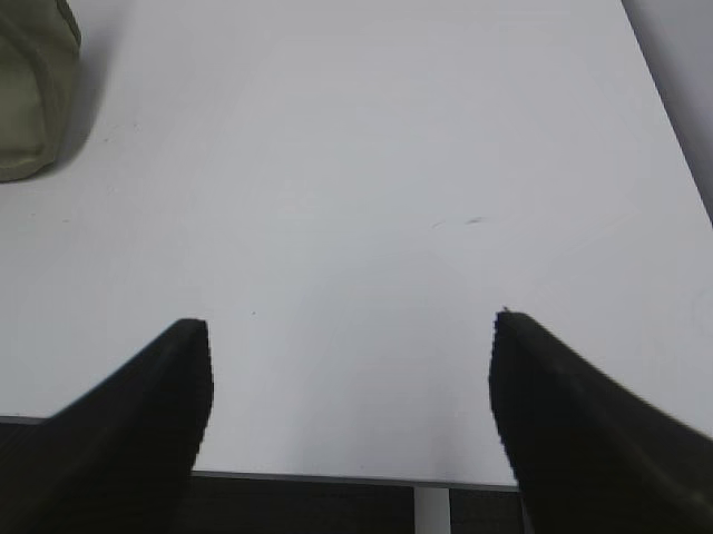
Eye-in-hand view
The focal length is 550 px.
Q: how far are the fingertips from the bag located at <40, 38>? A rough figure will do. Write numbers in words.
three hundred seventy millimetres
